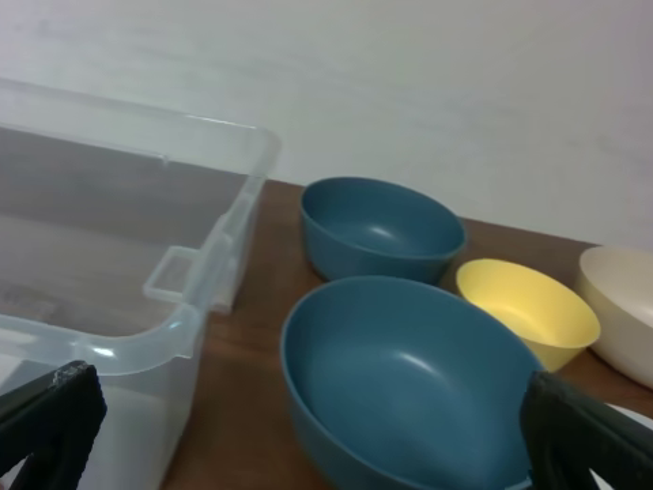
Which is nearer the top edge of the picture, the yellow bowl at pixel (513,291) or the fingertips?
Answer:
the yellow bowl at pixel (513,291)
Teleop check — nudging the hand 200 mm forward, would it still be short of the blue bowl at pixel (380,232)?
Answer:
yes
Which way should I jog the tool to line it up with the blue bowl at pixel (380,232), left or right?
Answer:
right
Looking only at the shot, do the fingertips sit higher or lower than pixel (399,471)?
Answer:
higher
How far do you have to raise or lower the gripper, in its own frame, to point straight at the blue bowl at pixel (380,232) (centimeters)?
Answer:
down by 12.7 cm
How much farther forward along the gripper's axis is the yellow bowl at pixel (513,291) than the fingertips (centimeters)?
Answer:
~30.0 cm
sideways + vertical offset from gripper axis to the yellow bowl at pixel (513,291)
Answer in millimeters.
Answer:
right by 201 mm and down by 150 mm
